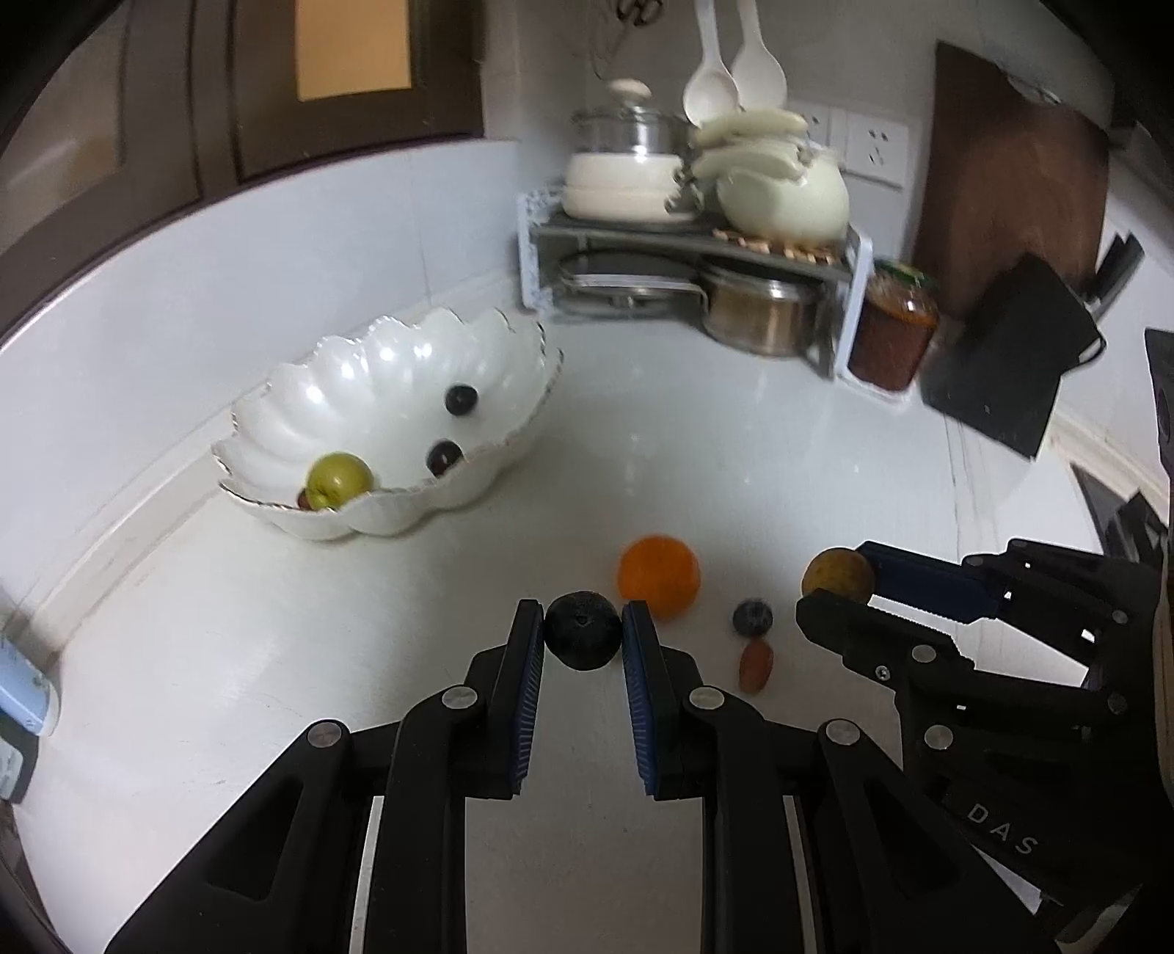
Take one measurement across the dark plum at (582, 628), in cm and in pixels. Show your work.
Real size ≈ 2.2 cm
Edges: (582, 591), (582, 671)
Apparent size = 671 - 591 = 80 px
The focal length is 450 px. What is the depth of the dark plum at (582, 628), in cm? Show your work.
Depth = focal length · real size / apparent size = 450 · 2.2 / 80 = 12.4 cm
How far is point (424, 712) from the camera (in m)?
0.074
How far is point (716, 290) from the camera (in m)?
0.457
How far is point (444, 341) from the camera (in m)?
0.411
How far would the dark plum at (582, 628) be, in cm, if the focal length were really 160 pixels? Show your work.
Depth = focal length · real size / apparent size = 160 · 2.2 / 80 = 4.4 cm
